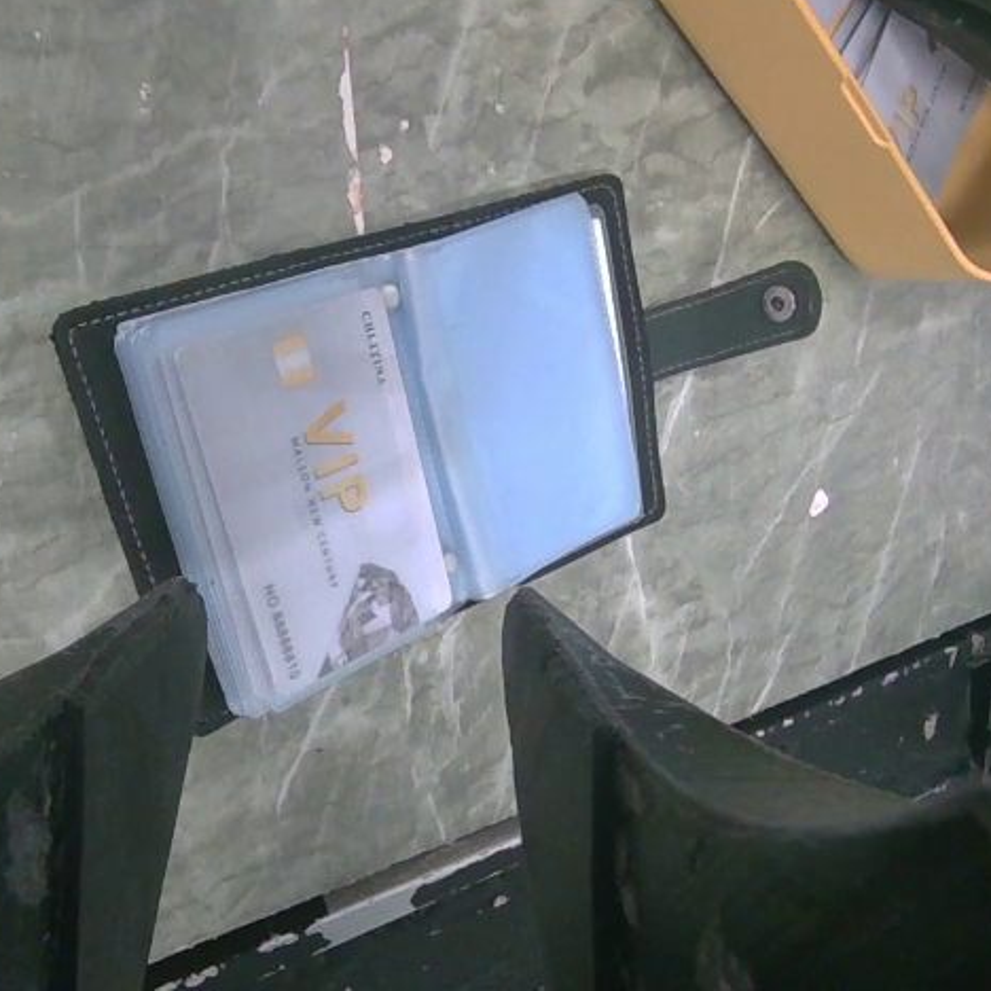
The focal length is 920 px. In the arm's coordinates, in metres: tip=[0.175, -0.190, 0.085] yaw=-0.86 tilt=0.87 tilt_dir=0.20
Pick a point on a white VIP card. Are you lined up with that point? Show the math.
White VIP card: pixel (289, 382)
Going straight down, the gripper lands at: (220, 525)
Offset right in the picture ≈ 0.017 m
Offset up in the picture ≈ 0.032 m
Picture right, in the arm's axes = (cos(yaw), sin(yaw)) = (cos(-0.86), sin(-0.86)) = (0.652, -0.758)
Picture up, in the arm's axes = (-sin(yaw), cos(yaw)) = (0.758, 0.652)
Move = offset right × picture right + offset up × picture up = 0.017 × (0.652, -0.758) + 0.032 × (0.758, 0.652) = (0.035, 0.008) m
New position = tip + move = (0.175, -0.190) + (0.035, 0.008) = (0.210, -0.182) m
Length of the move = √(0.035² + 0.008²) = 0.036 m
Lined up (within 0.02 m)? 0.036 ≥ 0.02, so no
